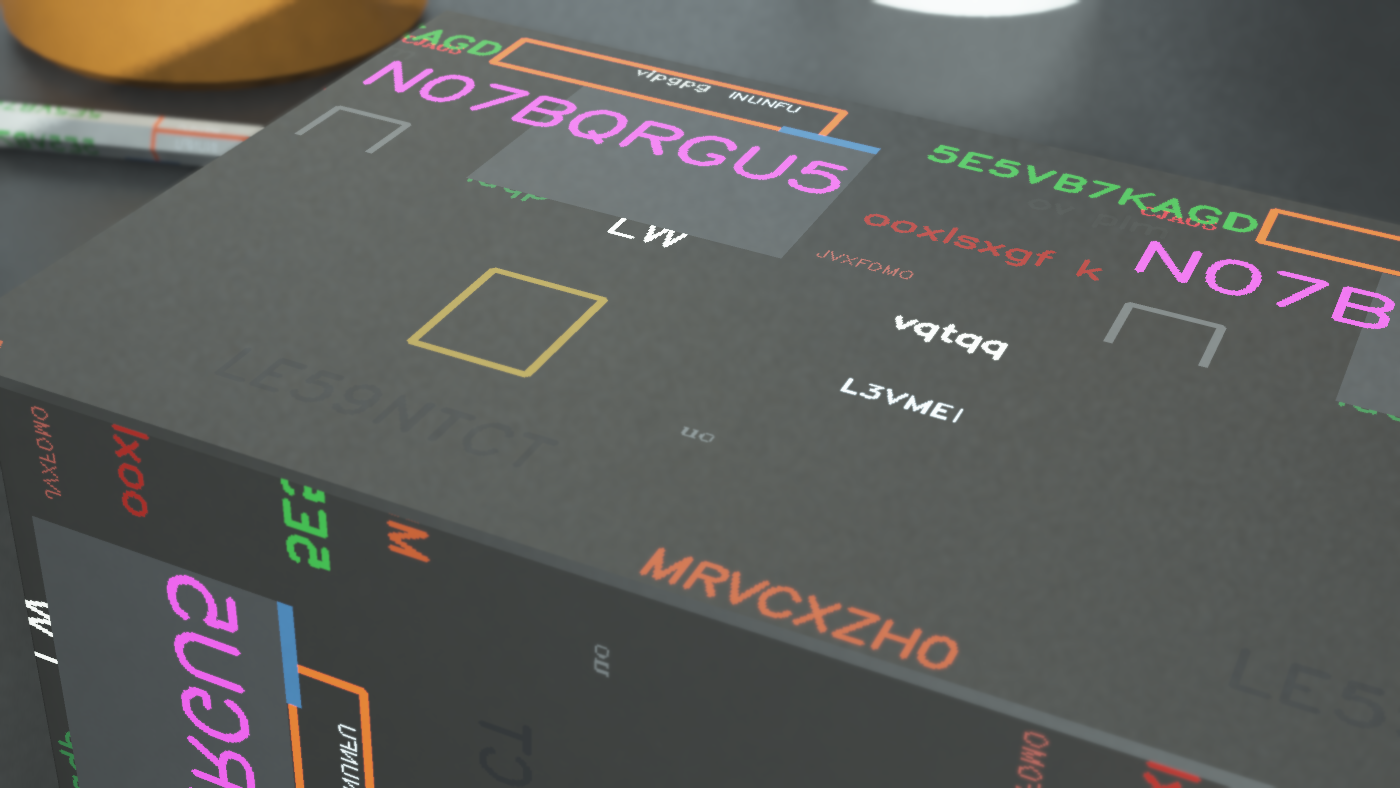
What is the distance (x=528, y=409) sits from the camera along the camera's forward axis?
0.21m

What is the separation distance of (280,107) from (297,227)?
0.23 m

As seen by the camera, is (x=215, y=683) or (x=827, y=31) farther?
(x=827, y=31)

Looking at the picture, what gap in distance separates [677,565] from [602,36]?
1.092 ft

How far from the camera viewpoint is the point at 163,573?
0.691 feet

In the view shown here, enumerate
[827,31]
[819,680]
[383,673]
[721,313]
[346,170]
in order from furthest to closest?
1. [827,31]
2. [346,170]
3. [721,313]
4. [383,673]
5. [819,680]

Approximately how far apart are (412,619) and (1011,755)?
61 millimetres

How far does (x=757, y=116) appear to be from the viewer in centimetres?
26.7

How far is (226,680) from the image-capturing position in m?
0.21

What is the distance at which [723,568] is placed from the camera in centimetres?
18.5

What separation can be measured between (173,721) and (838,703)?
8.3 centimetres

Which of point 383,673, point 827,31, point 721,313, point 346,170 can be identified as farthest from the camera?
point 827,31

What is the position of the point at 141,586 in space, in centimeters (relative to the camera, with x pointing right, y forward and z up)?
(-5.9, 21.3, -2.0)

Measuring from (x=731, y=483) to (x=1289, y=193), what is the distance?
28.2 centimetres

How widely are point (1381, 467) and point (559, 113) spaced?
4.56 inches

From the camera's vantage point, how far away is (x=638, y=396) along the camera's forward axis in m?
0.21

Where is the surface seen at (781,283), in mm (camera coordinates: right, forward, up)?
(9, 230, 13)

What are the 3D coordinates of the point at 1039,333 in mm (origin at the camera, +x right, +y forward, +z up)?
(37, 223, 7)

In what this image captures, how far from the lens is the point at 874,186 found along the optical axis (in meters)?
0.25

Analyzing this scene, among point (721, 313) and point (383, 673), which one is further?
point (721, 313)

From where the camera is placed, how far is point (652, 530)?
19.0cm

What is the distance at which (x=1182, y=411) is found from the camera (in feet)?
0.69
